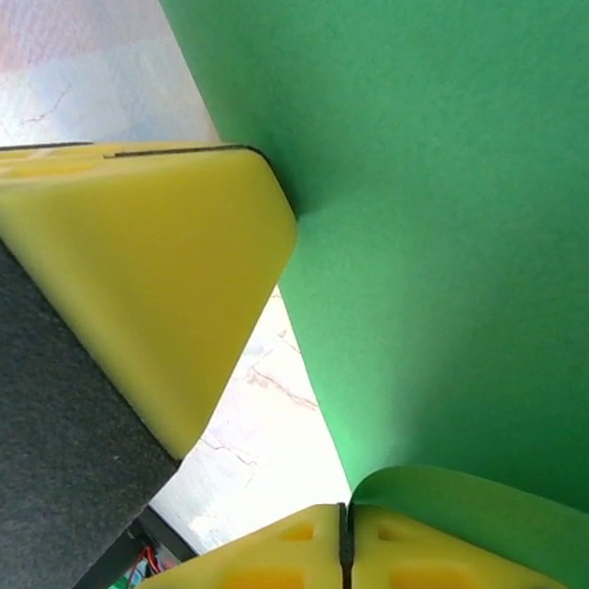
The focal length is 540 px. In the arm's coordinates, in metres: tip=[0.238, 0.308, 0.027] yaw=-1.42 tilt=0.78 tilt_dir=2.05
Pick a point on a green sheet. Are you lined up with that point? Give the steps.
Green sheet: pixel (532, 286)
Where the gripper would land if lowered straight down: (405, 474)
Error right in the picture ~ 0.015 m
Error up in the picture ~ 0.050 m
Picture right, in the arm's axes = (cos(yaw), sin(yaw)) = (cos(-1.42), sin(-1.42)) = (0.150, -0.989)
Picture up, in the arm's axes = (-sin(yaw), cos(yaw)) = (0.989, 0.150)
Move = error right * picture right + error up * picture up = 0.015 * (0.150, -0.989) + 0.050 * (0.989, 0.150) = (0.052, -0.007) m
Goal = tip + move = (0.238, 0.308) + (0.052, -0.007) = (0.290, 0.301) m
Length of the move = sqrt(0.052**2 + (-0.007)**2) = 0.052 m
Lined up (within 0.02 m)? 0.052 >= 0.02, so no
